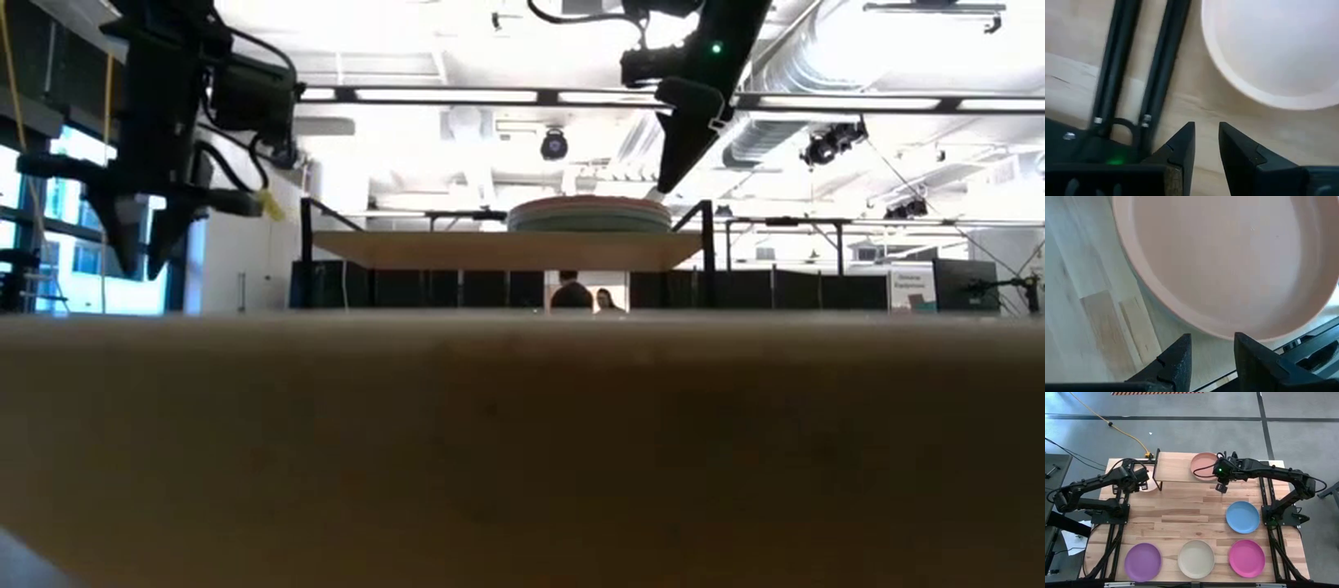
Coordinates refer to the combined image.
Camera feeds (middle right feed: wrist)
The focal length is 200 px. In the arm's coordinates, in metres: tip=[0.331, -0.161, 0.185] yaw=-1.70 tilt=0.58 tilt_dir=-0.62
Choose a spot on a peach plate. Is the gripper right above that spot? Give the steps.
Peach plate: at (1241, 257)
Going straight down, the gripper lands at: (1162, 337)
Offset right in the picture: about 0.042 m
Offset up in the picture: about 0.069 m
Picture right, in the arm's axes = (cos(yaw), sin(yaw)) = (cos(-1.70), sin(-1.70)) = (-0.129, -0.992)
Picture up, in the arm's axes = (-sin(yaw), cos(yaw)) = (0.992, -0.129)
Move = offset right * picture right + offset up * picture up = 0.042 * (-0.129, -0.992) + 0.069 * (0.992, -0.129) = (0.063, -0.051) m
New position = tip + move = (0.331, -0.161) + (0.063, -0.051) = (0.394, -0.212) m
Length of the move = sqrt(0.063^2 + (-0.051)^2) = 0.081 m
Lined up (within 0.02 m)? 0.081 >= 0.02, so no
